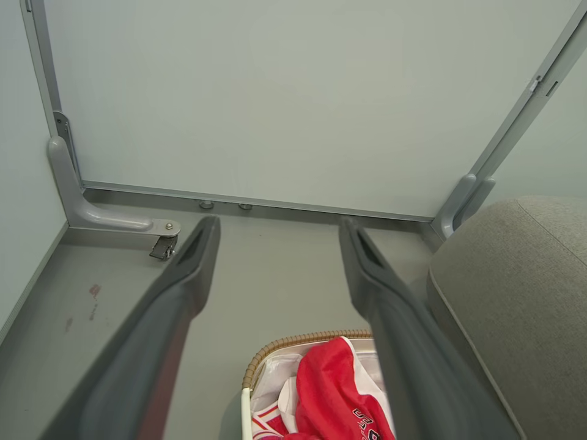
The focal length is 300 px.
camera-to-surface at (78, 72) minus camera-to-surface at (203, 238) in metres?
0.393 metres.
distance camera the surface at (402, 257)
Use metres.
0.846 metres.
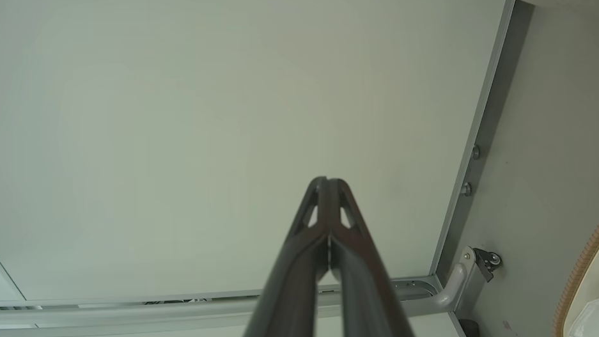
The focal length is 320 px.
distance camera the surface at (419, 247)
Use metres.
0.866 metres.
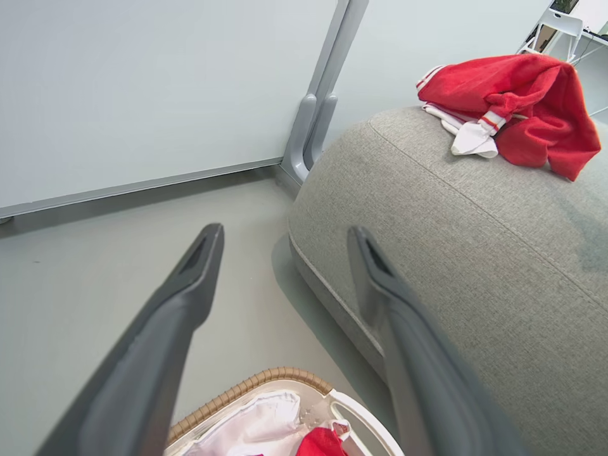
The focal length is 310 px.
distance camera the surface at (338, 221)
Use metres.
0.407 metres.
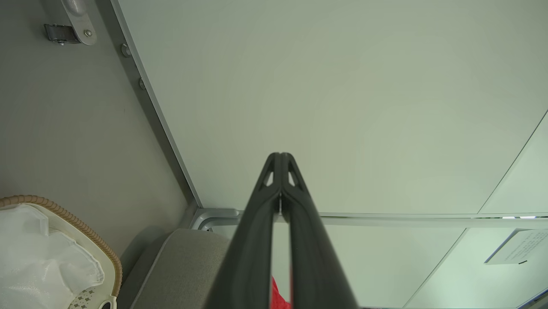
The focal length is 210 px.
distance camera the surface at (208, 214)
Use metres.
0.834 metres.
